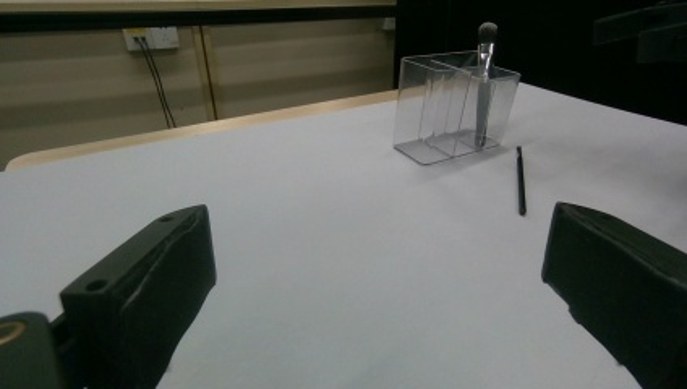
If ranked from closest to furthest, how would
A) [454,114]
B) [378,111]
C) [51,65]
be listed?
[454,114]
[378,111]
[51,65]

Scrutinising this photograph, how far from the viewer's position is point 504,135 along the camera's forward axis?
1.492 feet

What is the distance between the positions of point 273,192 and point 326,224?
0.07 metres

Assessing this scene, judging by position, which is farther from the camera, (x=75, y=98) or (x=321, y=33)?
(x=321, y=33)

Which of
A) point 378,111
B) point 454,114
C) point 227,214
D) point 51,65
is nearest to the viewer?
point 227,214

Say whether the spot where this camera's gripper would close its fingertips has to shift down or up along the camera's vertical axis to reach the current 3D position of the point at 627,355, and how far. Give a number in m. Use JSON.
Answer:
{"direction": "down", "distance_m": 0.024}

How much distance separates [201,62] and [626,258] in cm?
154.0

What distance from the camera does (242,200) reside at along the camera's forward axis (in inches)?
12.31

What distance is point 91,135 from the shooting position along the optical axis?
4.173ft

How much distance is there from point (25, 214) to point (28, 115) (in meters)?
1.19

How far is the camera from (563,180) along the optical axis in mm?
358

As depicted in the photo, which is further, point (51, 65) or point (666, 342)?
point (51, 65)

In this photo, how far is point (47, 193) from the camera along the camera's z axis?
1.025 feet

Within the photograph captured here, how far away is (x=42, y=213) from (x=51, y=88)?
46.06 inches

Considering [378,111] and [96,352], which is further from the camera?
[378,111]

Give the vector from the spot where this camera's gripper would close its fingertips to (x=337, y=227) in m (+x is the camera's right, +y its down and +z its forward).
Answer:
(-0.015, 0.019, 0.171)

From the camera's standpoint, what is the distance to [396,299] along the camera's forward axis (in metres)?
0.22

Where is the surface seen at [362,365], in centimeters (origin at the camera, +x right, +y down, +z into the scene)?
(0.9, 9.0, 18.6)

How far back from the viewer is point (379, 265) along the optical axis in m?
0.25

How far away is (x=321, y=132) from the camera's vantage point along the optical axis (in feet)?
1.47

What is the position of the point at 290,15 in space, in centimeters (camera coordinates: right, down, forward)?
(-16.7, -56.0, 109.1)

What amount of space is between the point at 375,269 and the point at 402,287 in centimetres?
2.4

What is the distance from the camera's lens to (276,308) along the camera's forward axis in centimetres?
21.5

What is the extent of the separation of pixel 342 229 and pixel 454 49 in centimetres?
118.1

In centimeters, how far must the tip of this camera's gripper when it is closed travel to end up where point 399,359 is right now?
11.3

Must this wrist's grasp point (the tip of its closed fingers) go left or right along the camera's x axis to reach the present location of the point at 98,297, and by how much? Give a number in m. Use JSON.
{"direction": "left", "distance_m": 0.048}

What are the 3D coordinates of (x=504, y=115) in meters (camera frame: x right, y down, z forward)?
(0.183, -0.091, 0.401)
